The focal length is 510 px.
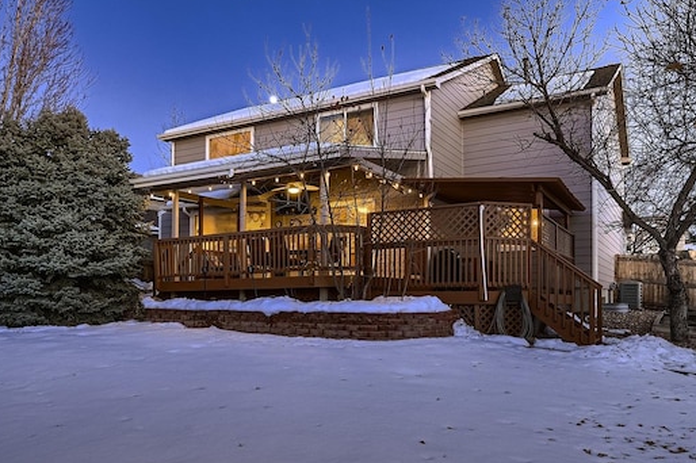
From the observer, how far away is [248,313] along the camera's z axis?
8.75 metres

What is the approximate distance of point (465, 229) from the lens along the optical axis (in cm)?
850

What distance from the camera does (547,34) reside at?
922 centimetres

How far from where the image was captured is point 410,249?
8700 mm

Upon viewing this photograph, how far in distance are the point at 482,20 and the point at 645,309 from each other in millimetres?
10139

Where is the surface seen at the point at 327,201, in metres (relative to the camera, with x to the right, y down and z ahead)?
(-0.42, -0.61, 10.12)

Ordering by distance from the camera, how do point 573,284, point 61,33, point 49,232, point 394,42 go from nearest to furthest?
point 573,284
point 49,232
point 394,42
point 61,33

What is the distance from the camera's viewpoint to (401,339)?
7492 millimetres

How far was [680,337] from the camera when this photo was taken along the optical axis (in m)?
7.71

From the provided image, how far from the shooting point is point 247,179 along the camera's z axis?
11.1 m

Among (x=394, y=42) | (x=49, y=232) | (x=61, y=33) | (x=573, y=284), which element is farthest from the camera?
(x=61, y=33)

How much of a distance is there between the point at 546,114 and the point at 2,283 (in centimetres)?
1232

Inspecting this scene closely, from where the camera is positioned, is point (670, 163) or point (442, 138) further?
point (442, 138)

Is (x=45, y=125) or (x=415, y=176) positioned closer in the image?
(x=45, y=125)

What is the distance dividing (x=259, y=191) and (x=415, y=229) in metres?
4.87

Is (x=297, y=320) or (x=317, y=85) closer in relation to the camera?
(x=297, y=320)

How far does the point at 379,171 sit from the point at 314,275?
8.87 ft

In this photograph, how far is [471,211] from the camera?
8.47 meters

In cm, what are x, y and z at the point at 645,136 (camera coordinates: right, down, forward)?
(561, -180, 968)

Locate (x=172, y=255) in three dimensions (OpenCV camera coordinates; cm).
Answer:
(-374, 51, 1071)

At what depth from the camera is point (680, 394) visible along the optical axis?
15.2 ft

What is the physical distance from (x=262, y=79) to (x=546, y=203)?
283 inches

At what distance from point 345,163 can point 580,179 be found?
271 inches
